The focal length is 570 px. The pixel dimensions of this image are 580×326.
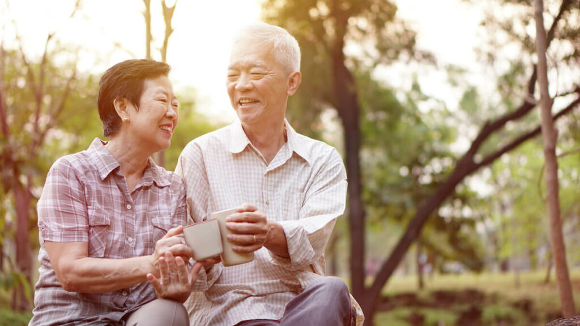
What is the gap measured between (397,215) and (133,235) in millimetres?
12998

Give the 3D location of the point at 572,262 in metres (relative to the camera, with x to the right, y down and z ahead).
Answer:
(7.62, 2.70, 15.32)

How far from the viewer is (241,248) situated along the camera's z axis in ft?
6.97

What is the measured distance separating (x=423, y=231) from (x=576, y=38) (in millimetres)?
11615

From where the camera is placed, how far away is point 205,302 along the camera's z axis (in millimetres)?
2607

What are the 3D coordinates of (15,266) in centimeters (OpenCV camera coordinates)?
(-327, 123, 675)

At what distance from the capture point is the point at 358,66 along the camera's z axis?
11.8m

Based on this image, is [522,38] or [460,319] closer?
[522,38]

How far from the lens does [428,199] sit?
10.7m

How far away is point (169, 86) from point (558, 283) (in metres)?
3.45

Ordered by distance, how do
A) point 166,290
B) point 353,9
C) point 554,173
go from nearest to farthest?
point 166,290 < point 554,173 < point 353,9

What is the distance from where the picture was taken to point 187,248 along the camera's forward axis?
2039mm

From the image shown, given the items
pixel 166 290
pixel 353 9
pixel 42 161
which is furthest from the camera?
pixel 353 9

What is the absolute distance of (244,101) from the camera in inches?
111

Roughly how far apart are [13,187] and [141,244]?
5.00 m

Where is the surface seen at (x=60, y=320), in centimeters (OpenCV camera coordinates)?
(-85, 59, 211)

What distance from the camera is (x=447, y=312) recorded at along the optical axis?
617 inches

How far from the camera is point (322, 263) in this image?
2834mm

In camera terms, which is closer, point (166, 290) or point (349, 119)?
point (166, 290)

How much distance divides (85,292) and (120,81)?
88 centimetres

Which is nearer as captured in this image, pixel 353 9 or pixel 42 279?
pixel 42 279

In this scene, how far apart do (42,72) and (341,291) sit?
6.11m

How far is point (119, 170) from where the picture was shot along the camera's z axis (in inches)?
92.6
